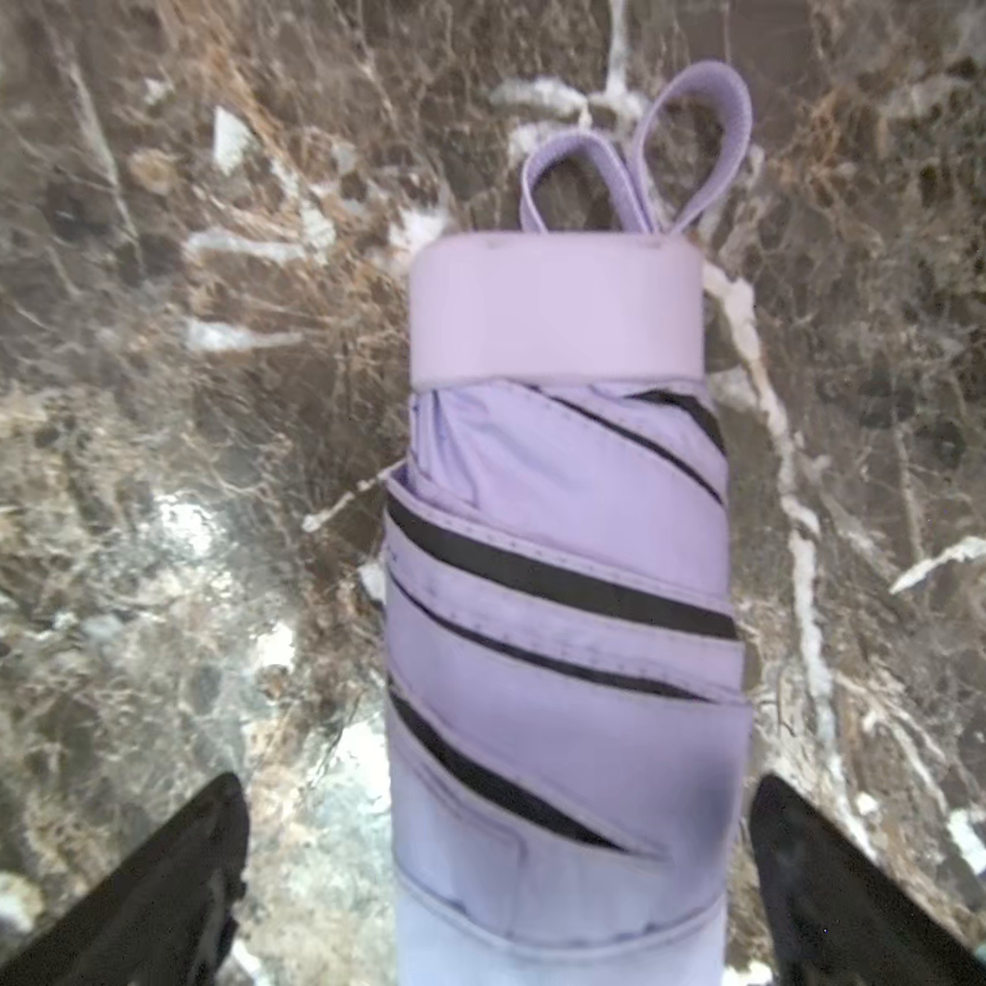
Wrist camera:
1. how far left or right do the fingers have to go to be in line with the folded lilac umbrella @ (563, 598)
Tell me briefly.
Looks like 10 millimeters to the right.
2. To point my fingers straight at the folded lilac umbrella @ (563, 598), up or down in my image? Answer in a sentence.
Head up to aim at the folded lilac umbrella @ (563, 598).
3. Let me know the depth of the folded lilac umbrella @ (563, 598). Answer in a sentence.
I'd estimate 88 millimeters.
